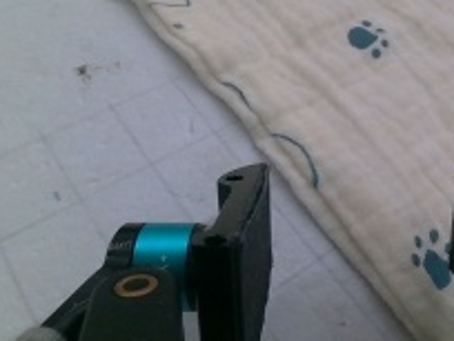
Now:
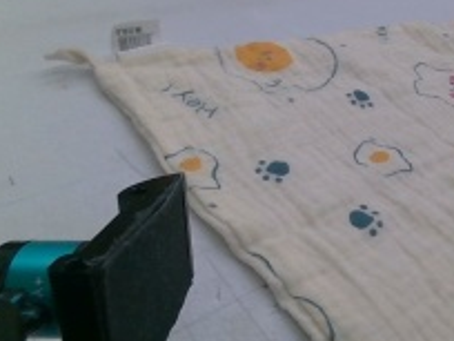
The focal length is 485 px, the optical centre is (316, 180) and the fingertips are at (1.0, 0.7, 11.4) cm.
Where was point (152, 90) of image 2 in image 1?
out of view
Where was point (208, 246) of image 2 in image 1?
[176, 74]
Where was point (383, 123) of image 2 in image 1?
out of view
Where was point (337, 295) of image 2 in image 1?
[325, 130]
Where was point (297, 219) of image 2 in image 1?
[282, 40]
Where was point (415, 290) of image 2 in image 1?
[423, 123]
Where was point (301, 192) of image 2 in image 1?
[290, 8]
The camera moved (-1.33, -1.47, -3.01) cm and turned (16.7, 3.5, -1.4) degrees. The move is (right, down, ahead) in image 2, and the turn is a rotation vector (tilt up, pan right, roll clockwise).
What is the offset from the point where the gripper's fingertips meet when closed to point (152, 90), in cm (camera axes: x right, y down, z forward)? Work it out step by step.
In image 1: out of view, so can't triangulate
Estimated depth ≈ 25.4 cm
Right of the camera = (x − centre x) × depth / focal length = (152 − 316) × 25.4 / 485 = -8.6 cm
Down from the camera = (y − centre y) × depth / focal length = (90 − 180) × 25.4 / 485 = -4.7 cm
Offset = (right, down, depth) − fingertips = (-8.6, -4.7, 25.4) − (1.0, 0.7, 11.4) = (-9.6, -5.4, 14.0) cm
Would the fingertips close on that exact spot? no
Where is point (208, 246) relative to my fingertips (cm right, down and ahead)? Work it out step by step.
In image 1: (176, 74)
Lens distortion: small
Without the rotation = (176, 74) rotated by (-16.7, -3.5, 1.4) degrees = (147, 213)
Parallax in x = 147 − 208 = -61 px
Pixels from centre = 147 − 316 = -169 px
Depth = (focal length × move right − pixels from centre × move ahead) / parallax = (485 × (-1.33) − (-169) × (-3.01)) / (-61) = (-645.05 − 508.69) / (-61) = -1153.74 / (-61) = 18.9 cm
Right of the camera = (x − centre x) × depth / focal length = (208 − 316) × 18.9 / 485 = -4.2 cm
Down from the camera = (y − centre y) × depth / focal length = (246 − 180) × 18.9 / 485 = 2.6 cm
Offset = (right, down, depth) − fingertips = (-4.2, 2.6, 18.9) − (1.0, 0.7, 11.4) = (-5.2, 1.9, 7.5) cm
Would the fingertips close on that exact spot? no
